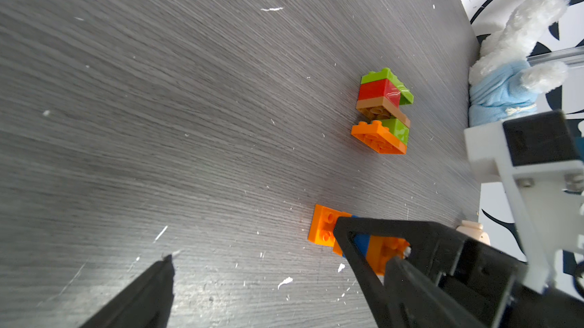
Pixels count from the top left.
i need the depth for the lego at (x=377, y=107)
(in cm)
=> ~24.4 centimetres
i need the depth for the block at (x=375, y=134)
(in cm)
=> ~23.4 centimetres
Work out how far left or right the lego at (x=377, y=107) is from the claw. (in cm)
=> 10.8 centimetres right
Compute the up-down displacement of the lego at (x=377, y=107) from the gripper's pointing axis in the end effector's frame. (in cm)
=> 1.2 centimetres up
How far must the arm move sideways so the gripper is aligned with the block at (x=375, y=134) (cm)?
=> 10.2 centimetres right
